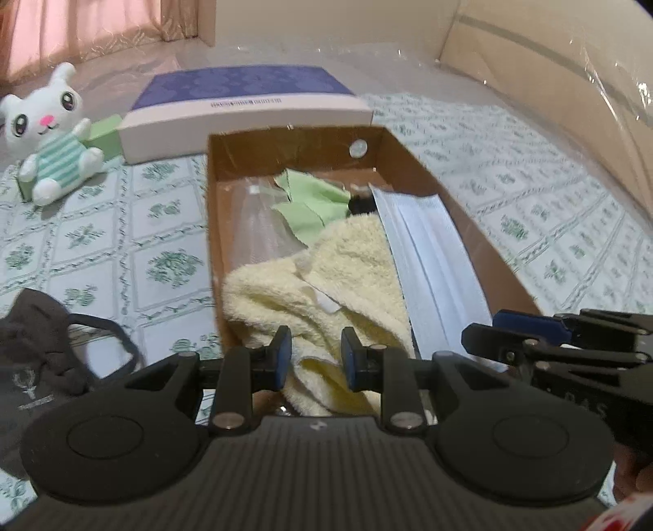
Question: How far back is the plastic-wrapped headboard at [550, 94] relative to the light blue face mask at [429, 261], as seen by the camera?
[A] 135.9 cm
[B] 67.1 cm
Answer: B

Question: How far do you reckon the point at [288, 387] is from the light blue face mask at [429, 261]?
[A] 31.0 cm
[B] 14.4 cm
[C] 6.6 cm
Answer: B

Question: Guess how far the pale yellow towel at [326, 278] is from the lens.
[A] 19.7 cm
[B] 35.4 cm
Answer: A

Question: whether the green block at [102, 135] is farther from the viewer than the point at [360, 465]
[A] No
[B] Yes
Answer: B

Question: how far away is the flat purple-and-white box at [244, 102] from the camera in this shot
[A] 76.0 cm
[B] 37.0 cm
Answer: B

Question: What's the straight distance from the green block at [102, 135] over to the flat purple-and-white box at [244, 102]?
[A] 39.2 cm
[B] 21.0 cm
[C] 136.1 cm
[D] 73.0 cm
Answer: B

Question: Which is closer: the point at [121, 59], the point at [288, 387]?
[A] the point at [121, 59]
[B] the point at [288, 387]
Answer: B

